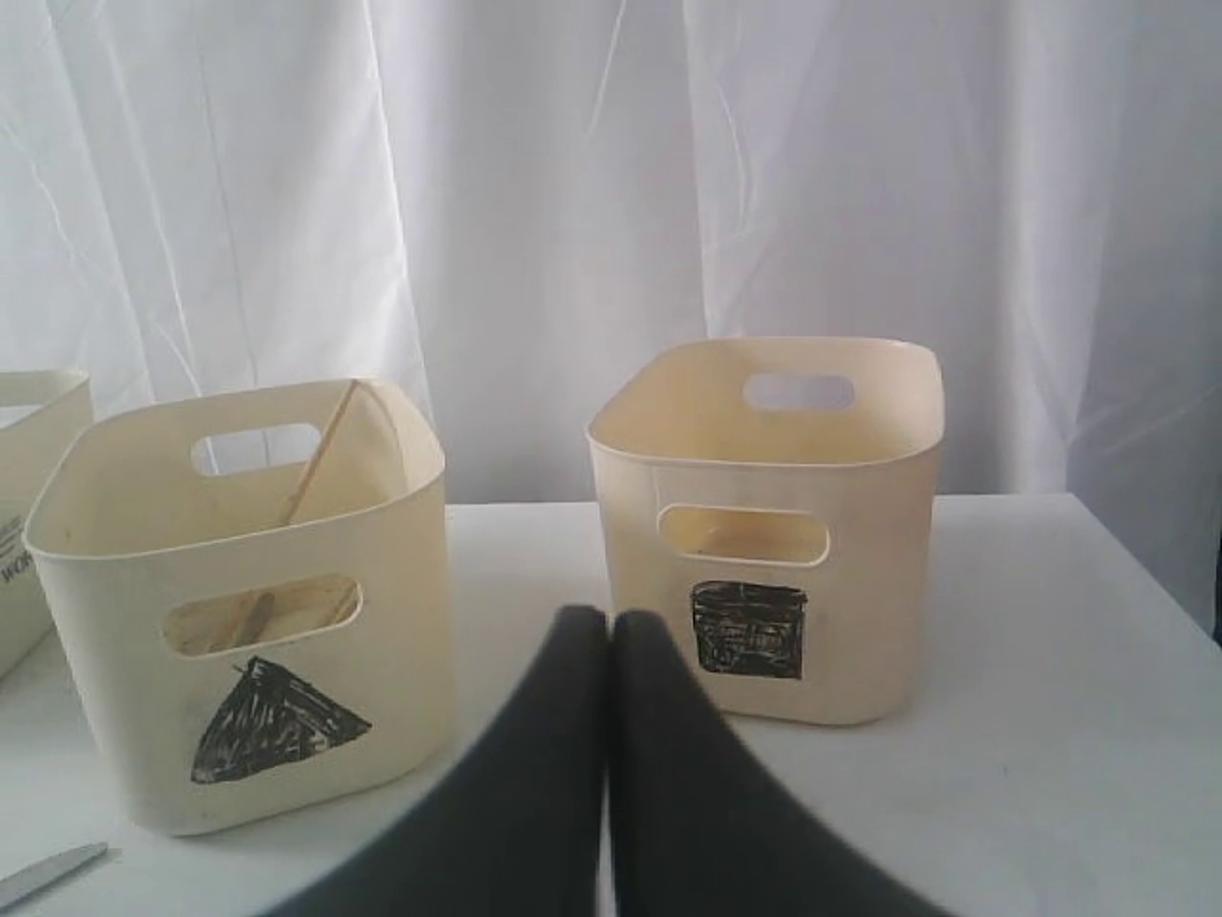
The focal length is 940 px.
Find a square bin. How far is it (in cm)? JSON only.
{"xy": [879, 554], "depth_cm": 43.4}
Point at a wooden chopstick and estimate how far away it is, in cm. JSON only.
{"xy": [312, 467], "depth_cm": 61.6}
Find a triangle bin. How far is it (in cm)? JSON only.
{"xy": [115, 631], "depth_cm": 38.9}
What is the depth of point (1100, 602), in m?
0.567
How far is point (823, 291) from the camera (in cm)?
75.9
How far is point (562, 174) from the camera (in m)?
0.754
